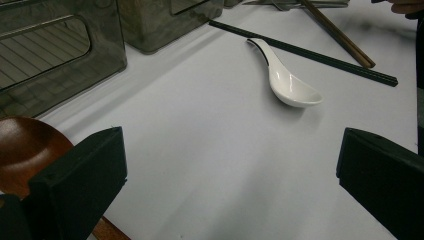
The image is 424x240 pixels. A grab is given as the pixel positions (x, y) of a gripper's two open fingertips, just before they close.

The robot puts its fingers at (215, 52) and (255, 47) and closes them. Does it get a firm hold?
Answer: No

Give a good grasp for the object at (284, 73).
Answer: [[247, 73], [289, 67]]

